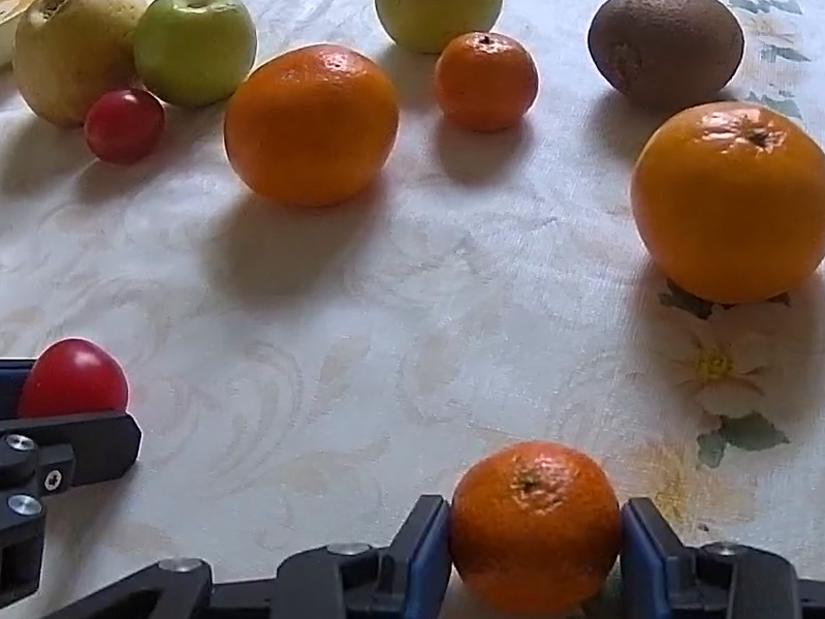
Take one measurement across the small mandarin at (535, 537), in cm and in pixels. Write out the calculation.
Physical span: about 3.4 cm
Edges: (535, 440), (535, 616)
Span in the image = 616 - 440 = 176 px
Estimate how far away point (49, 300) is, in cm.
21.8
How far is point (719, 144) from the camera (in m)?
0.18
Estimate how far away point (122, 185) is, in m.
0.26
